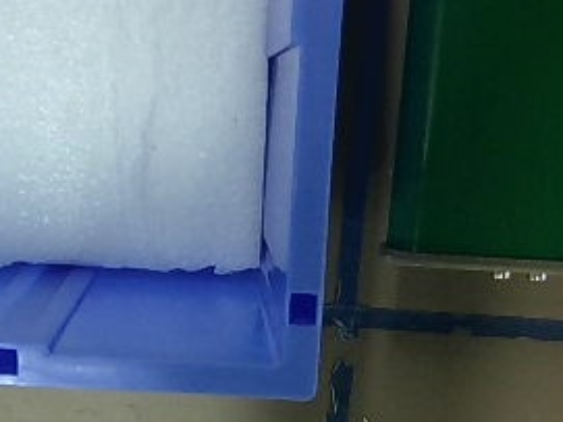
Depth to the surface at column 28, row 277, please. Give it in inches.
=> 15.2 in or so.
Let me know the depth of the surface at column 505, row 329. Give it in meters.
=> About 0.448 m from the camera.
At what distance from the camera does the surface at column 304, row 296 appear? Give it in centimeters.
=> The surface at column 304, row 296 sits about 29.9 cm away.
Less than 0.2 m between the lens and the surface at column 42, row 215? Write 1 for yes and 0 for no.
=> 0
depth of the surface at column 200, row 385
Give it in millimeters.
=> It's roughly 297 mm from the lens.
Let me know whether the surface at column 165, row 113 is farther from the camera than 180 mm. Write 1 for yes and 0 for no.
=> 1
